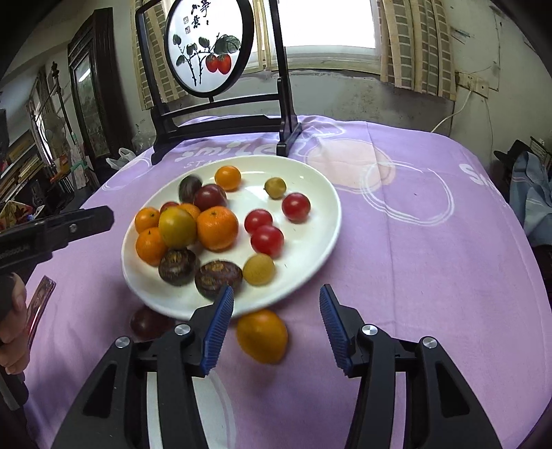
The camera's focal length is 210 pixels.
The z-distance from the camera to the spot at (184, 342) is 6.9 cm.
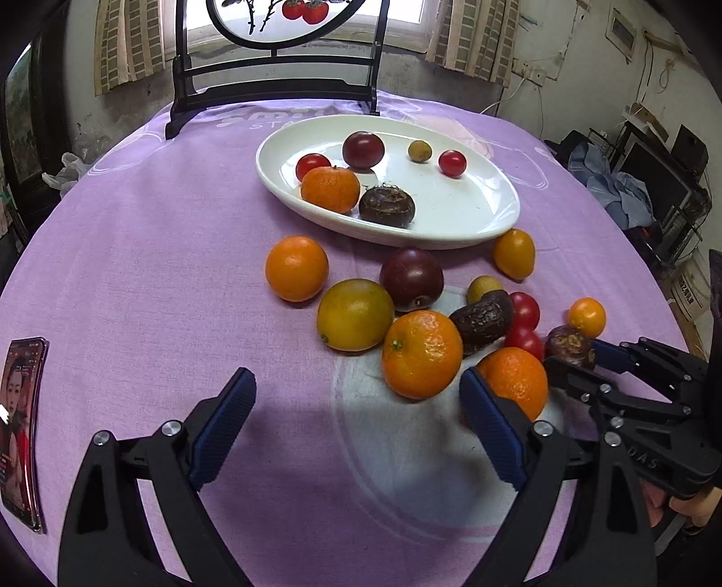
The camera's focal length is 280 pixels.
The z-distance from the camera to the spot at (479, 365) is 13.2 cm.
